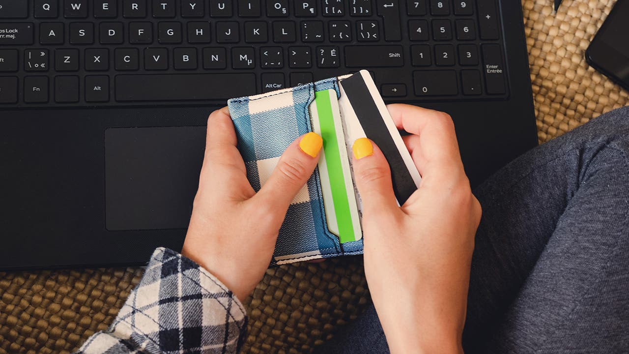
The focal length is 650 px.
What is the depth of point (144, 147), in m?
0.397
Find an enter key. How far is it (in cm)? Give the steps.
Location: (494, 69)
Opposite edges: (490, 44), (497, 94)
Size in pixels = √((497 − 490)² + (94 − 44)²) = 50 px
Real size ≈ 3.2 cm
Distance = focal length × real size / size in pixels = 650 × 3.2 / 50 = 41.6 cm
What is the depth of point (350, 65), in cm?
40.7
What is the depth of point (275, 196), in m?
0.354
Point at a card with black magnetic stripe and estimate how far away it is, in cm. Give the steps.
Location: (379, 134)
Opposite edges: (350, 76), (409, 196)
Size in pixels = √((409 − 350)² + (196 − 76)²) = 134 px
Real size ≈ 7.6 cm
Distance = focal length × real size / size in pixels = 650 × 7.6 / 134 = 36.9 cm
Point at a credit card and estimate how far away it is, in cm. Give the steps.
Location: (335, 168)
Opposite edges: (323, 91), (346, 241)
Size in pixels = √((346 − 323)² + (241 − 91)²) = 152 px
Real size ≈ 8.7 cm
Distance = focal length × real size / size in pixels = 650 × 8.7 / 152 = 37.2 cm
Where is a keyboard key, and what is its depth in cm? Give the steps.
Location: (184, 86)
Opposite edges: (115, 87), (256, 85)
Size in pixels = √((256 − 115)² + (87 − 85)²) = 141 px
Real size ≈ 8.6 cm
Distance = focal length × real size / size in pixels = 650 × 8.6 / 141 = 39.6 cm
